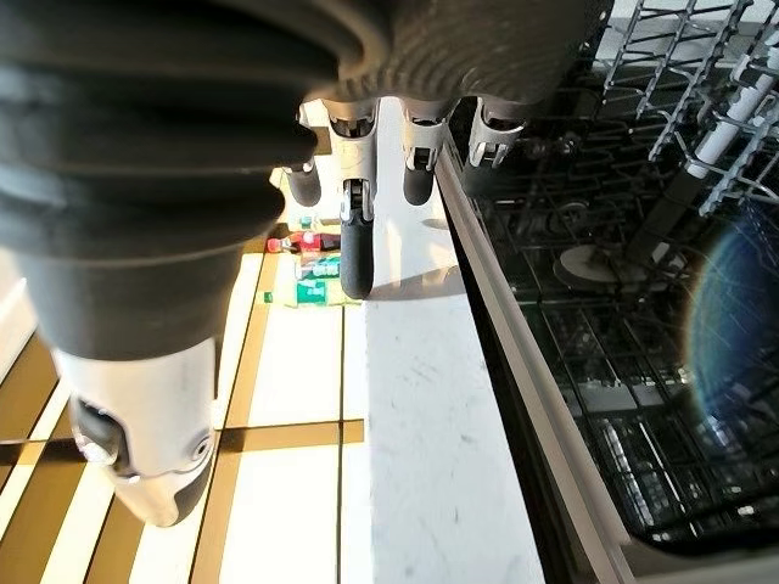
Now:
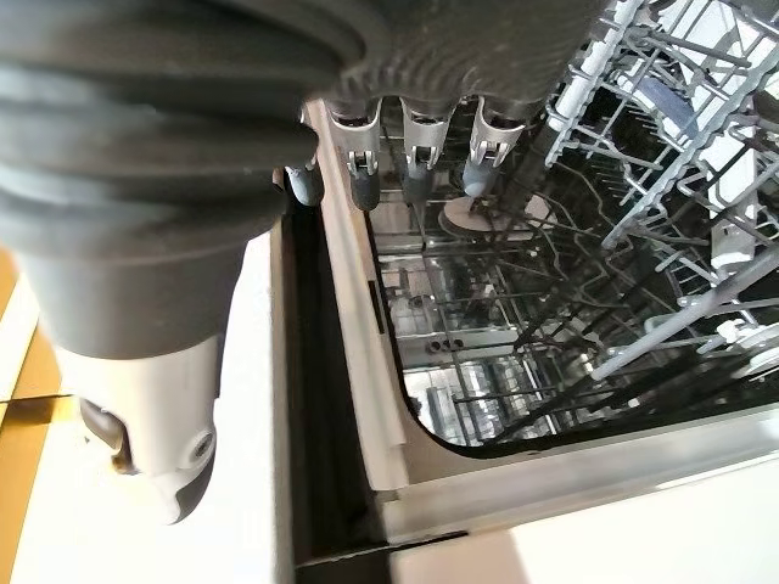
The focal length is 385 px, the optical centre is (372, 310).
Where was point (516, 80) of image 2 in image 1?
on the gripper
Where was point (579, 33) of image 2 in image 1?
on the gripper
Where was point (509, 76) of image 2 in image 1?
on the gripper
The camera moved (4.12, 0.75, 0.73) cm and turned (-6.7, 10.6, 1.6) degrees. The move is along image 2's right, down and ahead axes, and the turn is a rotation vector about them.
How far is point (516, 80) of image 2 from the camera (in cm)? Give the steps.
In image 1: it moves with the camera, so can't triangulate
Depth ≈ 7.9 cm
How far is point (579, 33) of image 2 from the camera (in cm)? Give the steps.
In image 1: it moves with the camera, so can't triangulate
Depth ≈ 7.3 cm
